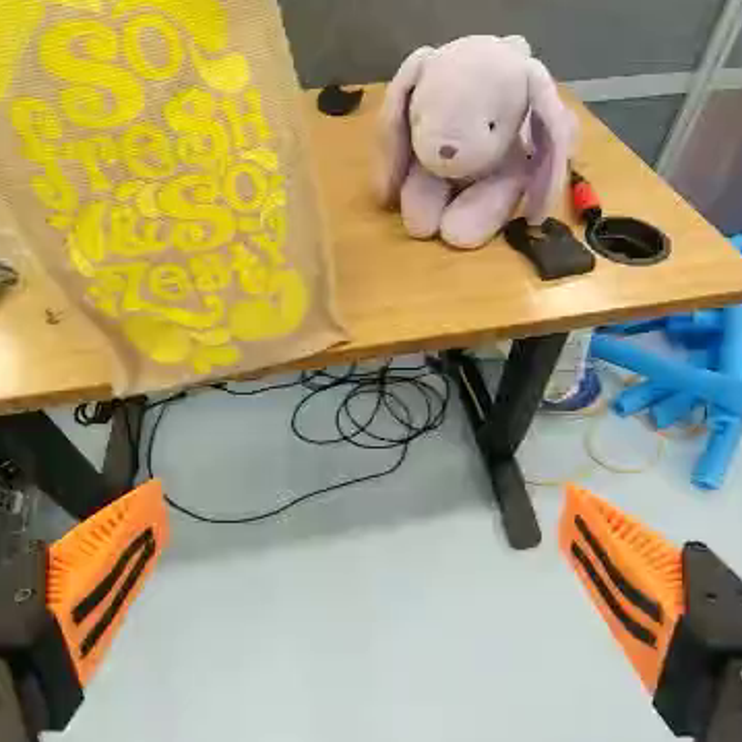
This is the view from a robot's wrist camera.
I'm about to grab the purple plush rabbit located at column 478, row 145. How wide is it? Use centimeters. About 18.8 cm across.
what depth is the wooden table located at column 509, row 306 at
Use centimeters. Close to 49.7 cm.
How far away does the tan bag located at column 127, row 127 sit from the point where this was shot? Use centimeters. It's 29.9 cm away.
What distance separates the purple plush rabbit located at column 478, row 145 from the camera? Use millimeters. 470 mm or so.
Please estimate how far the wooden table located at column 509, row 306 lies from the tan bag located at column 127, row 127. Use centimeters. Somewhere around 36.2 cm.
